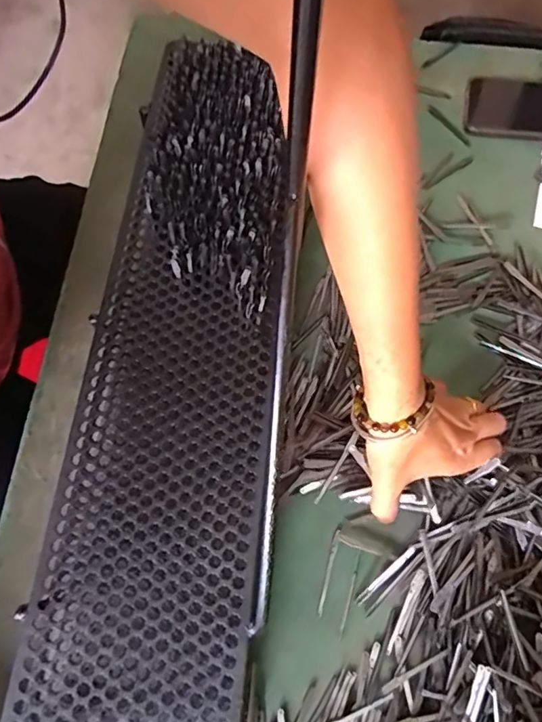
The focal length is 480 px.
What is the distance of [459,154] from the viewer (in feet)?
1.797

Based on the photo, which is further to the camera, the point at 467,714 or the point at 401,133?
the point at 467,714

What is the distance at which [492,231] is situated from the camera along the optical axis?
0.496 m

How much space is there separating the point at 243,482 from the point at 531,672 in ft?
0.762

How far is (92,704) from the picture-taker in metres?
0.285

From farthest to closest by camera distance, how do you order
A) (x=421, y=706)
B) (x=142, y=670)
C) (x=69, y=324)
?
1. (x=69, y=324)
2. (x=421, y=706)
3. (x=142, y=670)

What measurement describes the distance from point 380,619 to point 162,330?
0.283m

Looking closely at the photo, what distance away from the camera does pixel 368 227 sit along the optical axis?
0.871 ft

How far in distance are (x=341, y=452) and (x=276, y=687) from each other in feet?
0.605

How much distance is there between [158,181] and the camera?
420 millimetres

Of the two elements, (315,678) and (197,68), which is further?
(197,68)

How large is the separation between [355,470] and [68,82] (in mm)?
1510

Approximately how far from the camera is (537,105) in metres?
0.563

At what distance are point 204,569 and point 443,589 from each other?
0.179 metres

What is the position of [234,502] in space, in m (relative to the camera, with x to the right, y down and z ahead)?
(-0.026, 0.099, 0.331)

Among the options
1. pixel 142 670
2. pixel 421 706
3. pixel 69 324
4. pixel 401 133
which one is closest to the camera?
pixel 401 133

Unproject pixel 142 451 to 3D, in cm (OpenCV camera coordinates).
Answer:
(-9.2, 6.6, 34.6)

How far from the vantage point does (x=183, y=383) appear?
36.7 centimetres

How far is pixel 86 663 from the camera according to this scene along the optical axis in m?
0.293

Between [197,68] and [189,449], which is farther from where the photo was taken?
[197,68]

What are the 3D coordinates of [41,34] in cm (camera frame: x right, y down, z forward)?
(-66.9, -94.9, 152.5)

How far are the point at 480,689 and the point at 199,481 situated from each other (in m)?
0.240

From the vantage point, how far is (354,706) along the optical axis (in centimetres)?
33.5
